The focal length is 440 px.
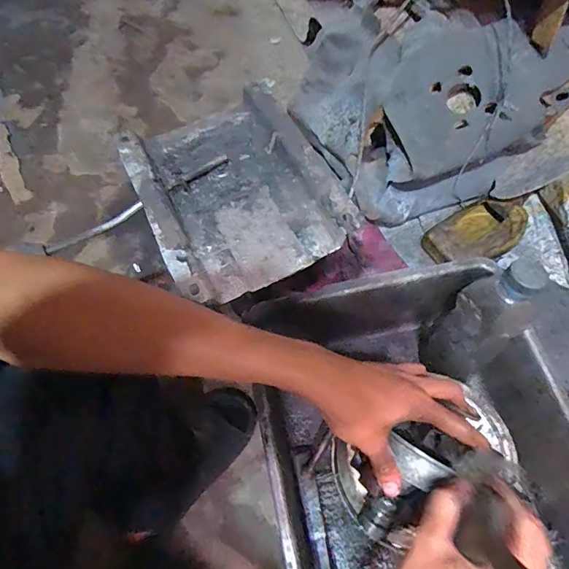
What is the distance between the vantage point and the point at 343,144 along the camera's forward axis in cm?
87.2

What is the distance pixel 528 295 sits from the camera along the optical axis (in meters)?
0.383

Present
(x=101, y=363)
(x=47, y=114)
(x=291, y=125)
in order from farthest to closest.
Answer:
(x=47, y=114), (x=291, y=125), (x=101, y=363)

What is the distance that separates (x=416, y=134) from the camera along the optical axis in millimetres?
767

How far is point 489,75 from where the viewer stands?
0.728 m

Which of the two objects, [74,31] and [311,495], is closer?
[311,495]

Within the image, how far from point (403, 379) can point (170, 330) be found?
187 millimetres

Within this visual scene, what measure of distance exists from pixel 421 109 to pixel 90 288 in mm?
695

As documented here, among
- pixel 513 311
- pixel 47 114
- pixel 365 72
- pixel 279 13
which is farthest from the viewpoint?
pixel 279 13

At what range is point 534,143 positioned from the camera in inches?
31.81

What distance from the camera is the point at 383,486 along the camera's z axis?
353 millimetres

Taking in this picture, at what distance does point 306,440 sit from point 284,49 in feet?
3.595

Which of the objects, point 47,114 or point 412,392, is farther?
point 47,114

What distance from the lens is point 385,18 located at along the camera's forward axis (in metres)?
0.846

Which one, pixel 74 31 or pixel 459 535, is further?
pixel 74 31

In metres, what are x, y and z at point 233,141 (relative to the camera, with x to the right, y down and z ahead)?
(-0.056, -0.159, 0.487)

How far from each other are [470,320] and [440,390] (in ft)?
0.374

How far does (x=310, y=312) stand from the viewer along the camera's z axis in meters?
0.516

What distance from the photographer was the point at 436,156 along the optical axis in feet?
2.456

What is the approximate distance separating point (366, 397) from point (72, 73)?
1.203 m

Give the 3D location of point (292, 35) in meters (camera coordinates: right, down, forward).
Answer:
(0.022, -0.710, 1.247)

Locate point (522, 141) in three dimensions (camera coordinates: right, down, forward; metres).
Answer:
(0.425, -0.254, 0.781)

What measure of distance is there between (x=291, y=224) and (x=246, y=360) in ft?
0.591
